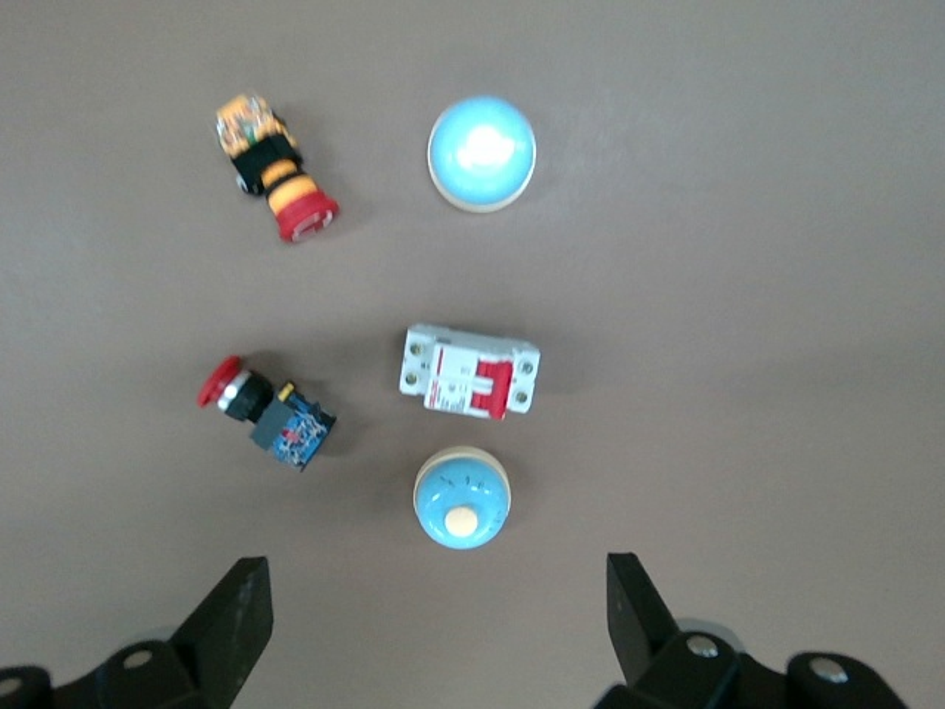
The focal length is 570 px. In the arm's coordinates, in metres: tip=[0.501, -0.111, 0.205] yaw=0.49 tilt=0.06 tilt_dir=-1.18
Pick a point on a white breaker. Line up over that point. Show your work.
White breaker: pixel (464, 372)
Going straight down, the gripper lands at: (457, 392)
Error right in the picture ≈ 0.006 m
Error up in the picture ≈ 0.026 m
Picture right, in the arm's axes = (cos(yaw), sin(yaw)) = (cos(0.49), sin(0.49)) = (0.882, 0.471)
Picture up, in the arm's axes = (-sin(yaw), cos(yaw)) = (-0.471, 0.882)
Move = error right * picture right + error up * picture up = 0.006 * (0.882, 0.471) + 0.026 * (-0.471, 0.882) = (-0.007, 0.026) m
Target = tip + move = (0.501, -0.111) + (-0.007, 0.026) = (0.494, -0.085) m
Length of the move = sqrt((-0.007)^2 + 0.026^2) = 0.027 m
Already lined up (within 0.02 m)? 0.027 >= 0.02, so no
